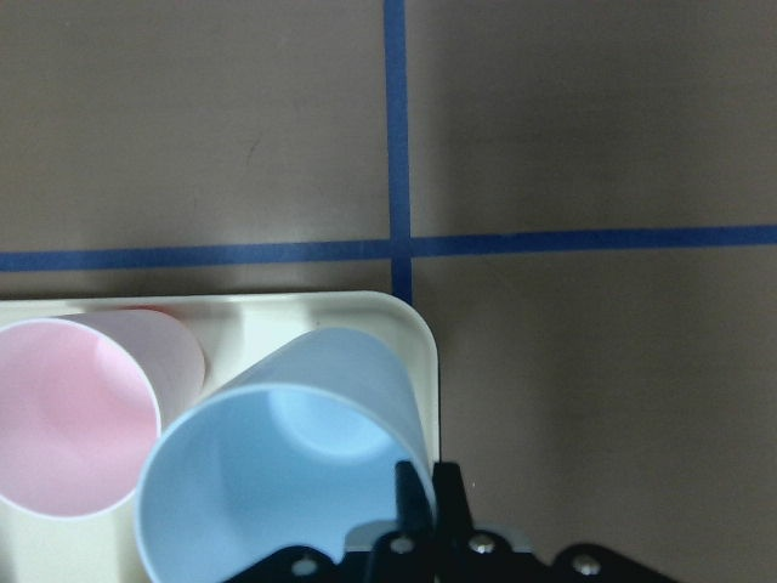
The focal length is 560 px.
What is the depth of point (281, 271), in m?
0.279
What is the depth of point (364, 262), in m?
0.279
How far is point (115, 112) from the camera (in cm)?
26.9
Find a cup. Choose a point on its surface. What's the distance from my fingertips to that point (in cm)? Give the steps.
Where the fingertips would meet: at (435, 495), depth ≈ 16.0 cm
Cup: at (95, 381), depth ≈ 27.1 cm
Ahead = object depth − fingertip depth = 27.1 − 16.0 = 11.1 cm
Right of the fingertips ≈ -15.5 cm
Down from the fingertips ≈ -1.5 cm
Distance = √(ahead² + right² + down²) = √(11.1² + (-15.5)² + (-1.5)²) = 19.1 cm
